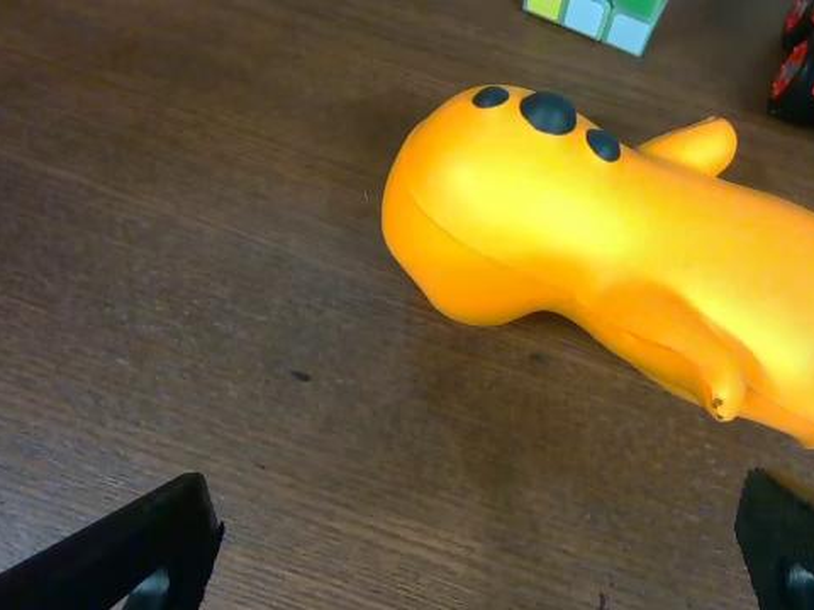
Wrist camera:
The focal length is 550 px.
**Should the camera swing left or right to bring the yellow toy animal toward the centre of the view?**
right

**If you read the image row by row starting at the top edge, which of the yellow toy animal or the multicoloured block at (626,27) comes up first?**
the multicoloured block

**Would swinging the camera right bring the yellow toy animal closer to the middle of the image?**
yes

